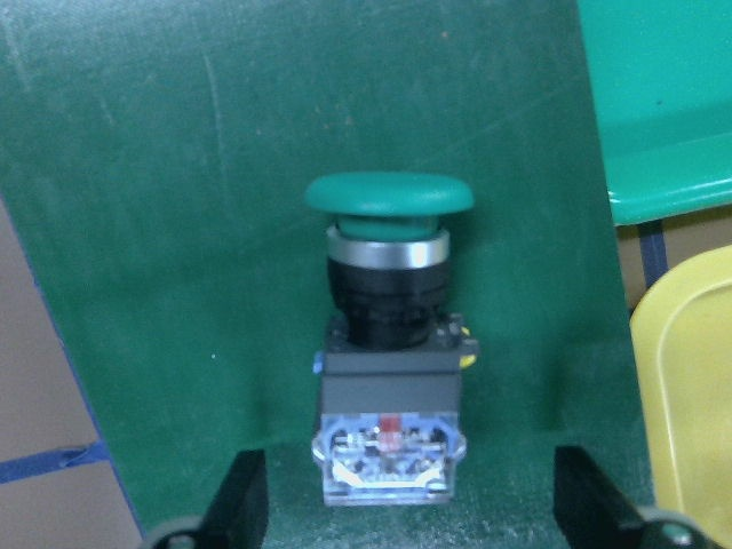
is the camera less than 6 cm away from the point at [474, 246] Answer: nope
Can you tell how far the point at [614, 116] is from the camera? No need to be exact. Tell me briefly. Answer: Its depth is about 20 cm.
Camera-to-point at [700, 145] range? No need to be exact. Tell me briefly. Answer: It's about 20 cm away.
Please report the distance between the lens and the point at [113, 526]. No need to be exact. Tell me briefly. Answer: Roughly 24 cm.
